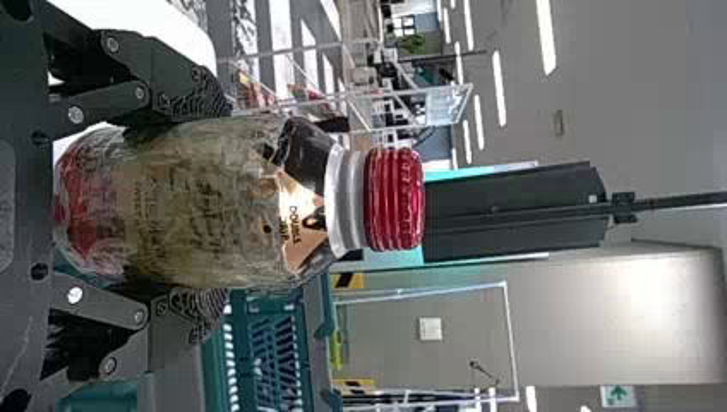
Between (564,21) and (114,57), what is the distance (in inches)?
182.45

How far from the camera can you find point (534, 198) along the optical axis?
1422mm

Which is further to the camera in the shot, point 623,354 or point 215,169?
point 623,354

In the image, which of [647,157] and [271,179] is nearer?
[271,179]

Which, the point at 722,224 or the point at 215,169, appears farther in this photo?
the point at 722,224

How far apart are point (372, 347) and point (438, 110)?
4.757 ft

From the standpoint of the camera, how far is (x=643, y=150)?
102.20 inches

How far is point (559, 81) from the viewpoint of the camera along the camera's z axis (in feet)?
12.79

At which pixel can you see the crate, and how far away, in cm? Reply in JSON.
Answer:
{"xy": [323, 361], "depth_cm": 53.9}

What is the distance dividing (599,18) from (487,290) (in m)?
2.68

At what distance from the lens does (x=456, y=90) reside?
1.59 metres

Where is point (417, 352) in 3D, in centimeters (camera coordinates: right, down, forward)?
(32.1, 88.4, 221.1)

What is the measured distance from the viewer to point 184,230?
12.5cm

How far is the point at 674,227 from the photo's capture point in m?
2.29

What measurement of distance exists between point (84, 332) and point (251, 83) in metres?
1.88

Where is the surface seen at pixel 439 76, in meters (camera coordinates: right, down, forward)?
(1.622, -2.731, 7.903)

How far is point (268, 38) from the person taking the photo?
3301mm

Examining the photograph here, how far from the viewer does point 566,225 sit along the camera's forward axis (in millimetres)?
1428

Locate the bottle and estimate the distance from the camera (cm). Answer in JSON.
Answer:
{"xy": [249, 206], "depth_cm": 11.8}
